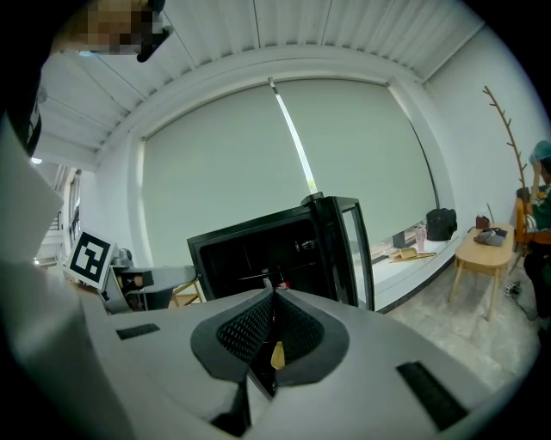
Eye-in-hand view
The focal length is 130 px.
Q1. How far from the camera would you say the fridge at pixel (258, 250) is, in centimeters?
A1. It's 62.9cm away.

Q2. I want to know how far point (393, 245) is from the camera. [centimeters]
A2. Approximately 107.9cm.

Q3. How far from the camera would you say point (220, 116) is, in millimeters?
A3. That's 1048mm.

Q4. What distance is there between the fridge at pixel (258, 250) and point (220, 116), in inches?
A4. About 54.3in, straight-line.

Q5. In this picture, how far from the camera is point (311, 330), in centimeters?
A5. Roughly 6.3cm from the viewpoint.

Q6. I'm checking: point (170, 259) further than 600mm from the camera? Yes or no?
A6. Yes

